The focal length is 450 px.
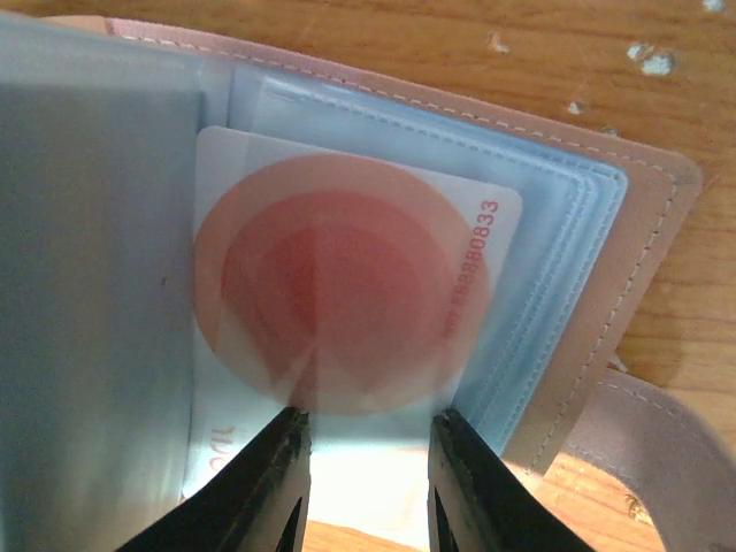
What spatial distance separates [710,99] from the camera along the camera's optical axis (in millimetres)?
71

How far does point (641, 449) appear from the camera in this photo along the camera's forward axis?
0.086 meters

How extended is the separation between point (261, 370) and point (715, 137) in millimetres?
93

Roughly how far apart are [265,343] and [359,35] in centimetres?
6.2

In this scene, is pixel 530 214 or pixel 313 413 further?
pixel 313 413

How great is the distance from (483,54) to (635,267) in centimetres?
4.6

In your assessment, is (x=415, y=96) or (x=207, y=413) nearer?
(x=415, y=96)

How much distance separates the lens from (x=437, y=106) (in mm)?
79

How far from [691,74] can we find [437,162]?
0.042 m

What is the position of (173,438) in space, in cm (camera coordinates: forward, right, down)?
(9.8, -4.3, 3.6)

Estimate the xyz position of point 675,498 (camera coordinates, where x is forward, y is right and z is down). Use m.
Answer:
(0.081, 0.056, 0.041)

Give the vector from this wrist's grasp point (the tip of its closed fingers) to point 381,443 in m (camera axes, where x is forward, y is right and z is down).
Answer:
(0.001, 0.001, 0.004)

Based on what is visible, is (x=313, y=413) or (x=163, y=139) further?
(x=313, y=413)

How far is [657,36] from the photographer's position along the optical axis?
0.070m

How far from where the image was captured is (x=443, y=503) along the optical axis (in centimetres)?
8.5

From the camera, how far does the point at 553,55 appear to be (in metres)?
0.074

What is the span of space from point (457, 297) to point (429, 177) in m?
0.022

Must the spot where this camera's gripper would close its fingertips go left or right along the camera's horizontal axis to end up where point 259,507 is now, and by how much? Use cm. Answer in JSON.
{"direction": "left", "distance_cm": 1.7}

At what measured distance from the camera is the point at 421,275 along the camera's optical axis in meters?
0.081

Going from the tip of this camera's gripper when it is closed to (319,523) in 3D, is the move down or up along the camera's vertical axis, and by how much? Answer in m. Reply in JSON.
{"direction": "down", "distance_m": 0.037}

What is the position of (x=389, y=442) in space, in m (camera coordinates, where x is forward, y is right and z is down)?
(0.096, 0.005, 0.036)

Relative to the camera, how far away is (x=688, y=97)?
7.1 centimetres

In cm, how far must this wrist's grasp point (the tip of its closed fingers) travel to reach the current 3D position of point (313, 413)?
1.4

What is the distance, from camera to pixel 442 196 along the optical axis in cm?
7.6

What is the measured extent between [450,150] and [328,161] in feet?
0.069
